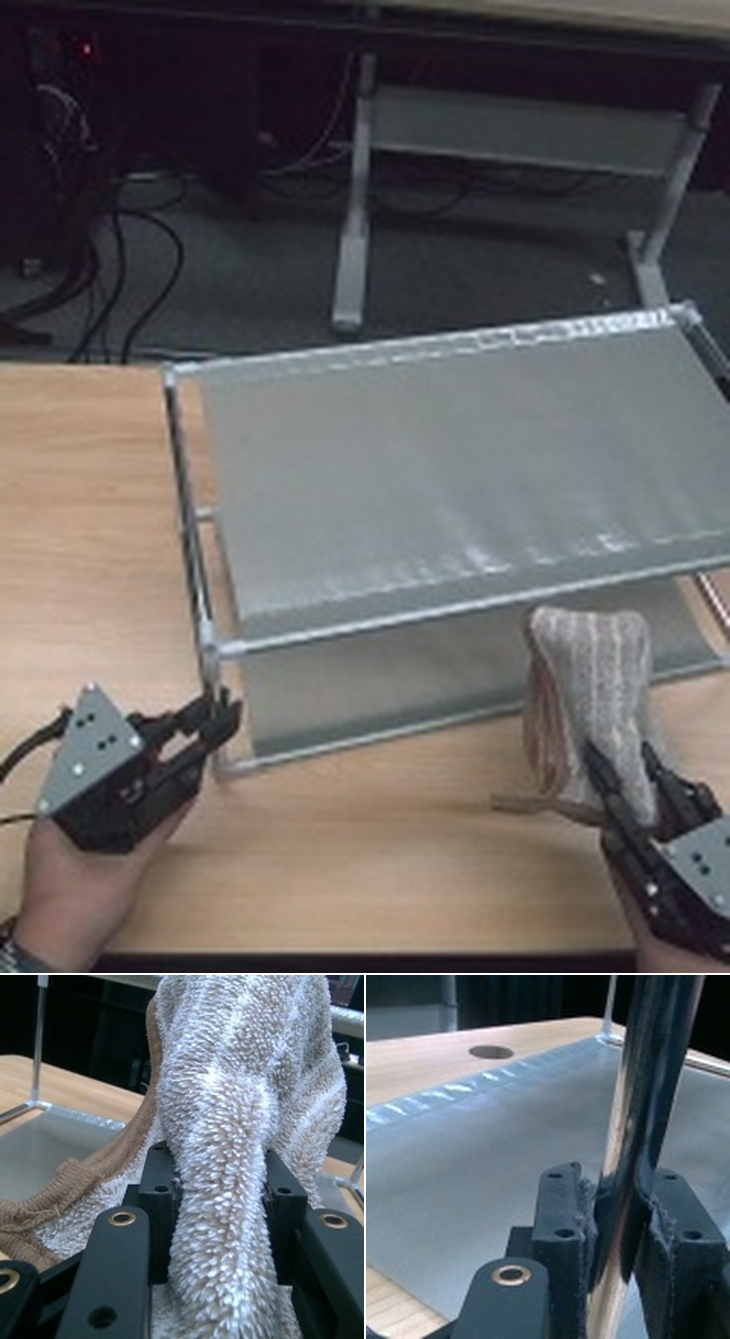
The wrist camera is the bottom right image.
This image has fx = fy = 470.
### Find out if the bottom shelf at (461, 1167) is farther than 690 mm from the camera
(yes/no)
No

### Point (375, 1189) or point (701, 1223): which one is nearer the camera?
Point (701, 1223)

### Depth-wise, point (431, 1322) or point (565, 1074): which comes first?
Point (431, 1322)

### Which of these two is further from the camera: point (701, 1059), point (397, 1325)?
Point (701, 1059)

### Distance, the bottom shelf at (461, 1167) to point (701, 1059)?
380 mm

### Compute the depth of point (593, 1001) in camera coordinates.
1496 mm

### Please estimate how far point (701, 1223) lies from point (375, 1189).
233 mm

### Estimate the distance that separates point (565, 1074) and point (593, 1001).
1101 mm

